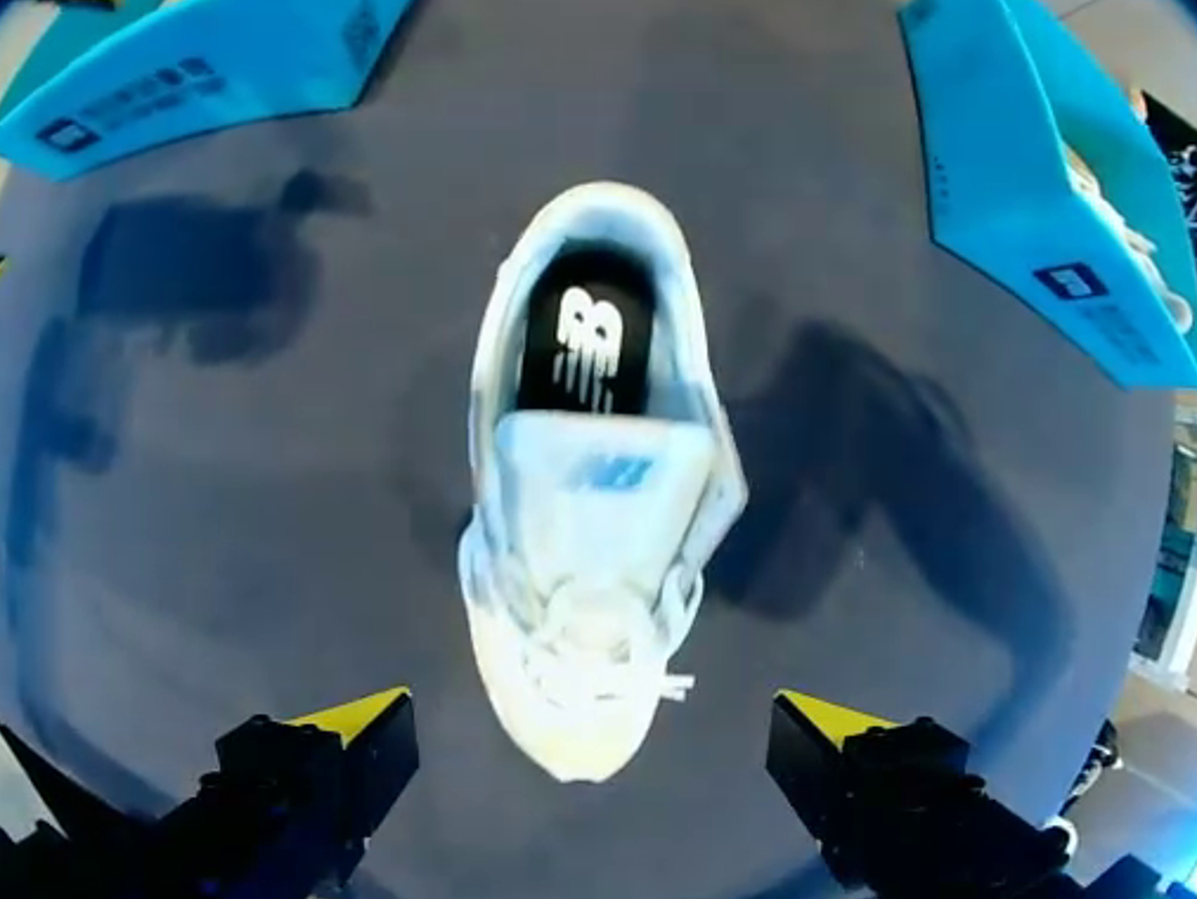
How broad is the white tongue at (599, 490) (centimetres)? Just the number. 6.2
Could you estimate how far the black insole at (564, 379) is from the camera (centimetres)? Just the number. 21.3
